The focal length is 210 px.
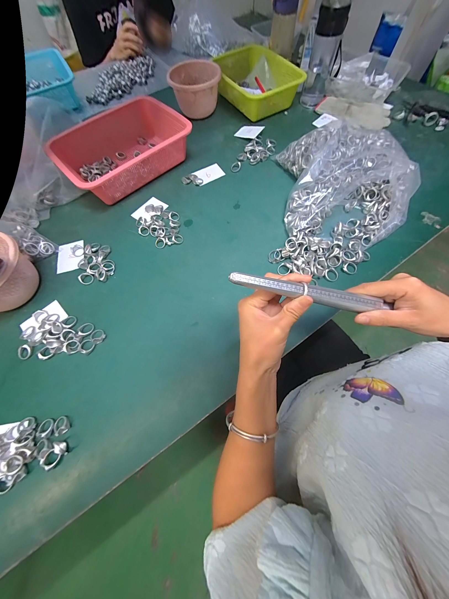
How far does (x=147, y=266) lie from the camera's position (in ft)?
1.404

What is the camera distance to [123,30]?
76.9cm

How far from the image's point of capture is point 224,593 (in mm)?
180

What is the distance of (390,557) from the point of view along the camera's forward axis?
0.347 feet

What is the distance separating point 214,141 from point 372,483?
2.447 feet

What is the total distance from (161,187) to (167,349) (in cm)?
41.6

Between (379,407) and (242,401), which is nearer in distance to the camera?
(379,407)

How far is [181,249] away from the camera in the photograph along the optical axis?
0.439 m

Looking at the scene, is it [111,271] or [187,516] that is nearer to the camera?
[111,271]

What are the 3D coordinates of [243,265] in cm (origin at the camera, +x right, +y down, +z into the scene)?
(3.8, -6.9, 41.7)

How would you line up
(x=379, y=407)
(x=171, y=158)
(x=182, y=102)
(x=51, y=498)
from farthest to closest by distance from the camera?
(x=182, y=102) → (x=171, y=158) → (x=51, y=498) → (x=379, y=407)

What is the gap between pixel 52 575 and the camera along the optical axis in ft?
2.475

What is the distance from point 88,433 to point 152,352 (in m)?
0.146

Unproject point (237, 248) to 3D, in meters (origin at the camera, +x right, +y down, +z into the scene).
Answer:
(0.026, -0.107, 0.434)

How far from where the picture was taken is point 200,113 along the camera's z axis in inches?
24.76

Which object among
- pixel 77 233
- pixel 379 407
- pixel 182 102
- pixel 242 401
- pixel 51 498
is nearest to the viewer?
pixel 379 407

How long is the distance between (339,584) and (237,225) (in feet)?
1.569

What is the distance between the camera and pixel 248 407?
0.228 m

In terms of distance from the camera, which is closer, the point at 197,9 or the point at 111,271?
the point at 111,271

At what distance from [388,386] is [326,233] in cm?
33.2

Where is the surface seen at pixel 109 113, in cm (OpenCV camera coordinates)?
(-30.1, -48.6, 54.0)

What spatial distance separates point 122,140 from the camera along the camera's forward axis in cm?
57.8

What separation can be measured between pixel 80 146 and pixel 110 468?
0.712m
